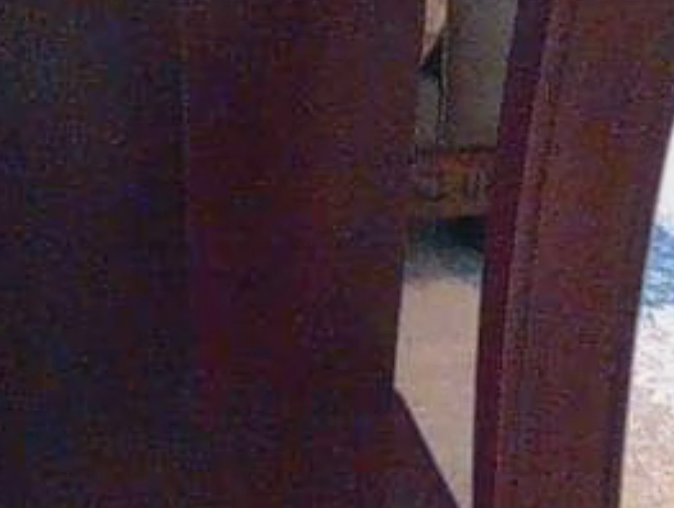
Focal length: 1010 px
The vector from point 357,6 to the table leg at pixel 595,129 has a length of 0.360 m.
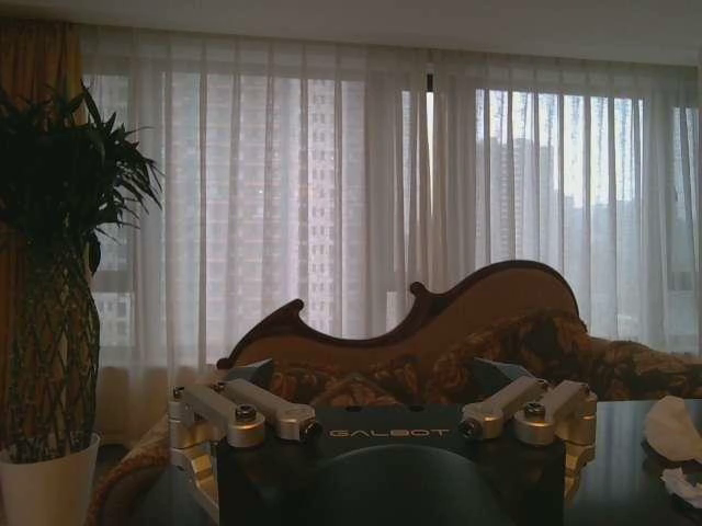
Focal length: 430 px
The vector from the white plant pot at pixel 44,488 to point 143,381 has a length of 0.896 m.
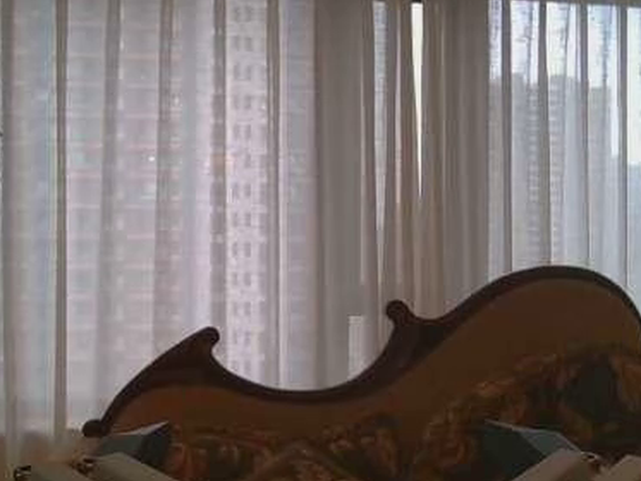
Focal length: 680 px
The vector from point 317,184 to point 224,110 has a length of 0.448 m.
